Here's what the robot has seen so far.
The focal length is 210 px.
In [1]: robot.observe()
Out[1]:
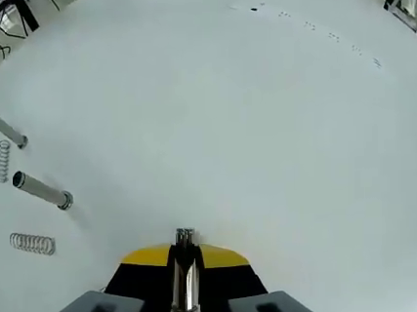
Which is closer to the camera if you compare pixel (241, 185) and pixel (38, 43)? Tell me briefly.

Pixel (241, 185) is nearer the lens.

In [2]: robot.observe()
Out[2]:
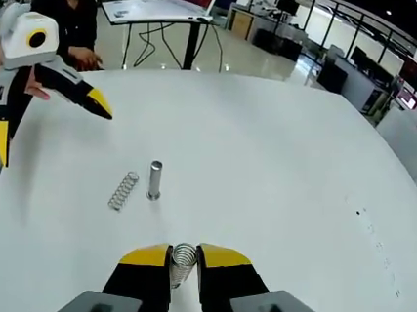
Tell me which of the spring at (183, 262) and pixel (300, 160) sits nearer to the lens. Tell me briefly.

The spring at (183, 262) is closer.

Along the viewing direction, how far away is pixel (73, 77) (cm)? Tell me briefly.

Close to 21.9cm.

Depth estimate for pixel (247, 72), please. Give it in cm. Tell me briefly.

Pixel (247, 72) sits about 254.9cm away.

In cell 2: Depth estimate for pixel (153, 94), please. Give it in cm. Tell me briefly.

The camera is 43.6cm from pixel (153, 94).

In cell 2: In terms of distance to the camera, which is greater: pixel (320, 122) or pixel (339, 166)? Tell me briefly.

Pixel (320, 122) is deeper.

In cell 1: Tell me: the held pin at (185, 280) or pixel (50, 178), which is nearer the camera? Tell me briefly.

The nearer one is the held pin at (185, 280).

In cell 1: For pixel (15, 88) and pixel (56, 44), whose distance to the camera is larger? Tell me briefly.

My answer is pixel (56, 44).

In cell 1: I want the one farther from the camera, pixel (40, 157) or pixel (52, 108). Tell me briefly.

Pixel (52, 108).

